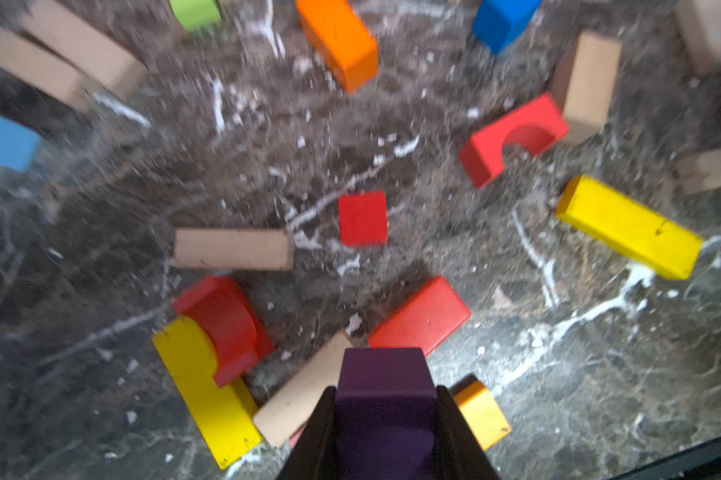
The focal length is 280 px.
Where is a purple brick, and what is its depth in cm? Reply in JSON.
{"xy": [385, 397], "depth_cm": 8.1}
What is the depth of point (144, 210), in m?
0.204
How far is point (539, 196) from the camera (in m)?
0.209
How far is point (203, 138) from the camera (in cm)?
21.0
